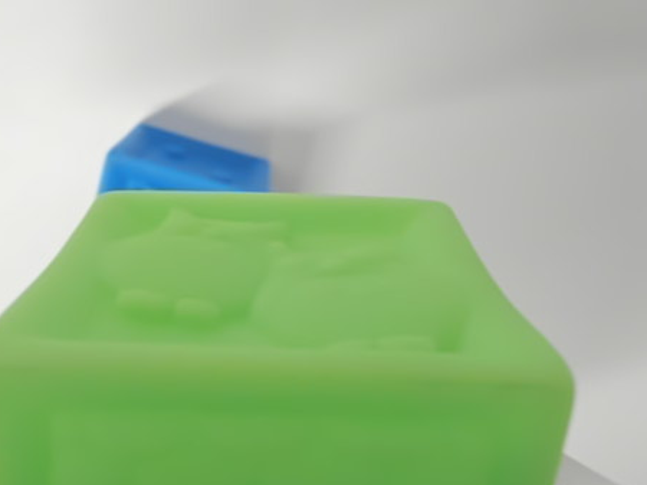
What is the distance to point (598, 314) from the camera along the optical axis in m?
0.31

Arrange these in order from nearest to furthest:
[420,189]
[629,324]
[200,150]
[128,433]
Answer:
[128,433], [200,150], [420,189], [629,324]

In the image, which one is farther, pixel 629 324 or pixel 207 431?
pixel 629 324

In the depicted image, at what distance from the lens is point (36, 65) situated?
267 millimetres

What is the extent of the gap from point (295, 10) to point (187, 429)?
21.7cm

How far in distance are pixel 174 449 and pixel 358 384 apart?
0.79 inches

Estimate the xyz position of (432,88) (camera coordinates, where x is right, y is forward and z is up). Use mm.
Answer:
(41, 276, 58)

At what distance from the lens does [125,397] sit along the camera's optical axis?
0.07m

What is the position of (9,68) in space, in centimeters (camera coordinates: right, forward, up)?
(-11.8, 26.6, 6.5)

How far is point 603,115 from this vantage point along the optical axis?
283 mm

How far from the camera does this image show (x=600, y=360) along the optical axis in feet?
1.05

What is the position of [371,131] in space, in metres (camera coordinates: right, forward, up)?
(0.019, 0.281, 0.043)

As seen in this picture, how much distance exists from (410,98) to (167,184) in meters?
0.10

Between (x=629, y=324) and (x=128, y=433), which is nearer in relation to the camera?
(x=128, y=433)

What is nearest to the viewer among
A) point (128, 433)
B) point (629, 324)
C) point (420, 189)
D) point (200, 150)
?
point (128, 433)

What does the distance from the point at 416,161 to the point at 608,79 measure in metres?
0.08

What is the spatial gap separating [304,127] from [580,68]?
10.5cm

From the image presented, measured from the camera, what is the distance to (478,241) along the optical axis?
29.8 centimetres

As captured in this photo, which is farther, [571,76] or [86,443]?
[571,76]

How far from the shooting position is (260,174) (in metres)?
0.26

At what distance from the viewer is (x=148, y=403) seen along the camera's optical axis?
73 millimetres

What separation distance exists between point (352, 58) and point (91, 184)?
11.4 centimetres

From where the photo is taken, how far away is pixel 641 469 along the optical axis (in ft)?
1.11
